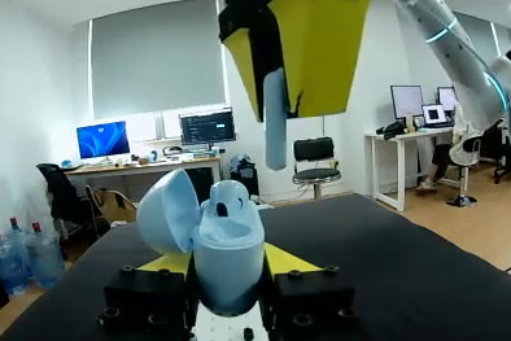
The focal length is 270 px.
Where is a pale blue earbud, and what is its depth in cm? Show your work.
Position in the image: (276, 122)
Endpoints: (274, 69), (274, 170)
Apparent size = 170 − 69 = 101 px
Actual size ≈ 3.2 cm
Depth = focal length × actual size / apparent size = 270 × 3.2 / 101 = 8.6 cm
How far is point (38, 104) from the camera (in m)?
2.231
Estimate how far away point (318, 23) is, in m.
0.061
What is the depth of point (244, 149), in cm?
277.6
